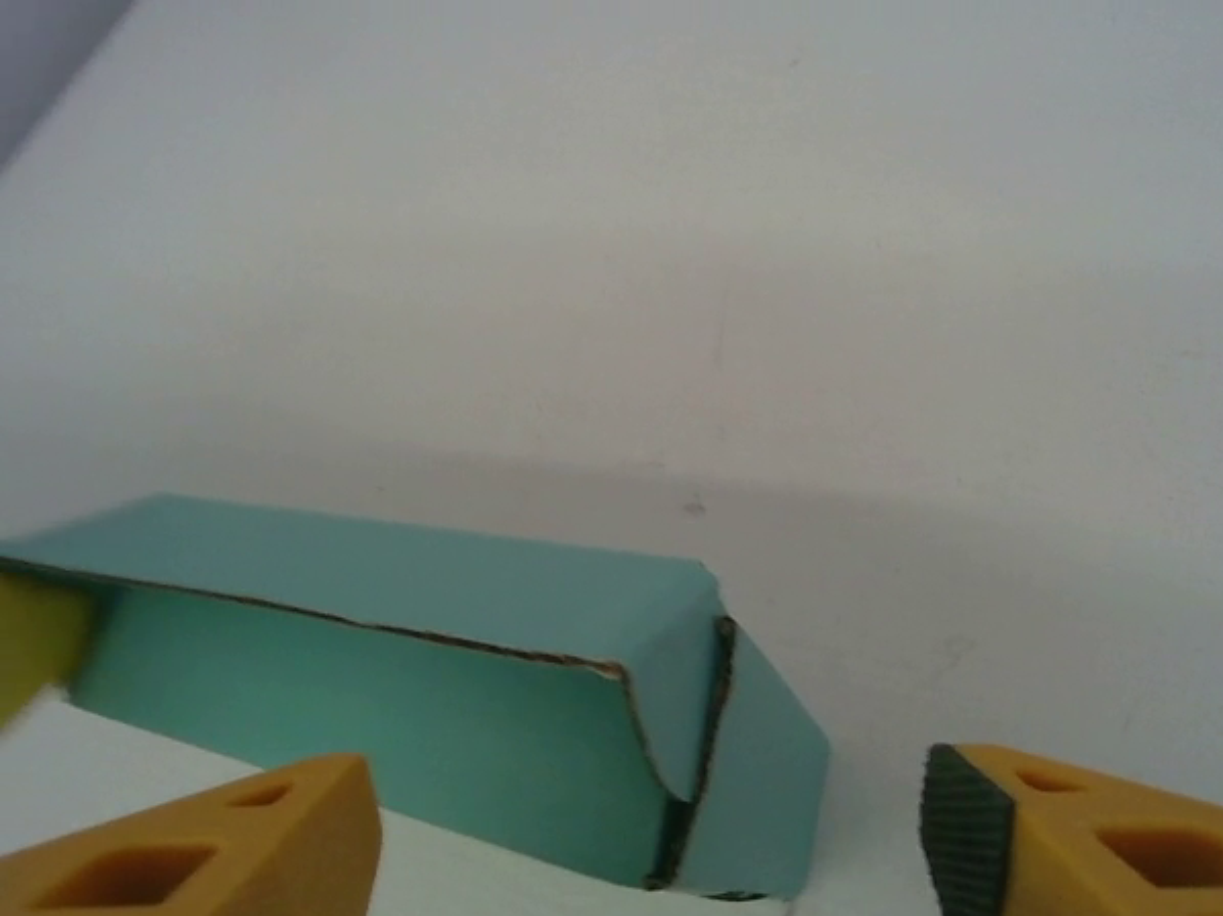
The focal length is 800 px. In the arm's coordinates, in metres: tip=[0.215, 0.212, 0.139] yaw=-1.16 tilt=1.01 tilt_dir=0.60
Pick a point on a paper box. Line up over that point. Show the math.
Paper box: at (661, 724)
Where the gripper would land: (802, 865)
Gap right in the picture ≈ -0.007 m
Gap up in the picture ≈ 0.013 m
Picture right, in the arm's axes = (cos(yaw), sin(yaw)) = (cos(-1.16), sin(-1.16)) = (0.399, -0.917)
Picture up, in the arm's axes = (-sin(yaw), cos(yaw)) = (0.917, 0.399)
Move = gap right × picture right + gap up × picture up = -0.007 × (0.399, -0.917) + 0.013 × (0.917, 0.399) = (0.009, 0.012) m
Goal = tip + move = (0.215, 0.212) + (0.009, 0.012) = (0.224, 0.224) m
Distance to move = √(0.009² + 0.012²) = 0.015 m
Lined up already (within 0.02 m)? 0.015 < 0.02, so yes
